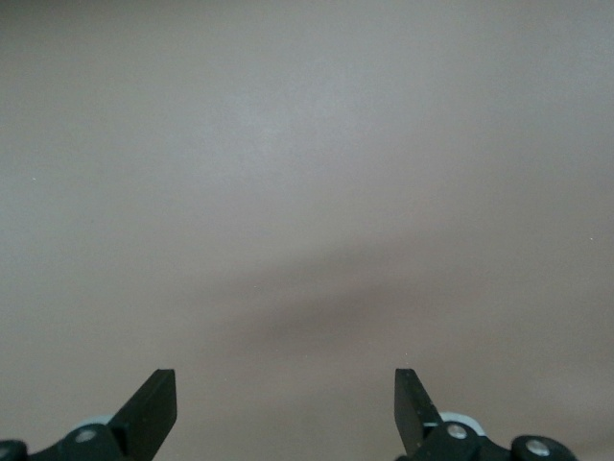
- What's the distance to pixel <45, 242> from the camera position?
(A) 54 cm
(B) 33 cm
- (A) 54 cm
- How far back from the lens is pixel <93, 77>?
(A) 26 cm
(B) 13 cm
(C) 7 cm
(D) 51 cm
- (D) 51 cm
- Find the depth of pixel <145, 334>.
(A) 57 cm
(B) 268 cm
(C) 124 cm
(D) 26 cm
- (A) 57 cm
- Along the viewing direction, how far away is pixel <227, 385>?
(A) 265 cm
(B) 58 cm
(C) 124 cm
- (B) 58 cm
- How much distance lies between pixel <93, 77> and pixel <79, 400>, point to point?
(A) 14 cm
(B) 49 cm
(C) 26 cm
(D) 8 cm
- (B) 49 cm
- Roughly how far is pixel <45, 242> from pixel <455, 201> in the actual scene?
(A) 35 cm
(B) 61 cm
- (B) 61 cm
